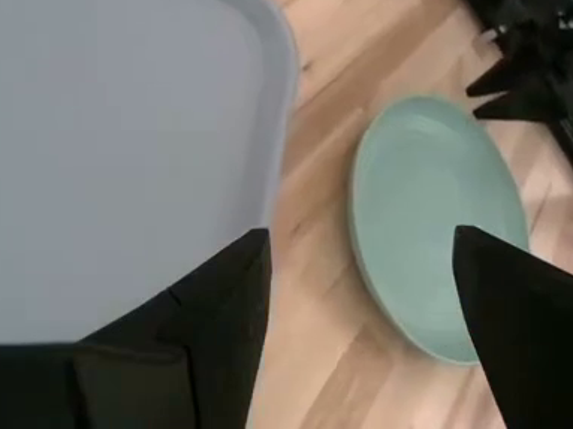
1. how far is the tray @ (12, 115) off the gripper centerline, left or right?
It's 19 cm left.
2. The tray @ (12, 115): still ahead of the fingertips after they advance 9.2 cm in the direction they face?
yes
